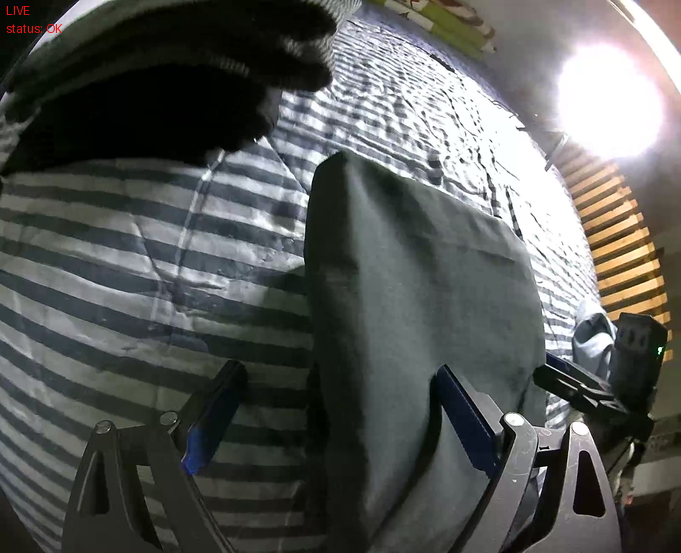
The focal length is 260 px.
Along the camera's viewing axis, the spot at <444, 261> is 134 mm out.
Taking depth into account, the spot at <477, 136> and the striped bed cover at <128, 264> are 453 mm apart.
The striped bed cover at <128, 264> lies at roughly 102 mm from the camera.
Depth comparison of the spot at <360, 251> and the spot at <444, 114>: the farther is the spot at <444, 114>.
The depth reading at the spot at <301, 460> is 117 mm.
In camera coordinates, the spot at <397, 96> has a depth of 247 mm.
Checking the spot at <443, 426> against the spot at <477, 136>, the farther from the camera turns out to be the spot at <477, 136>.
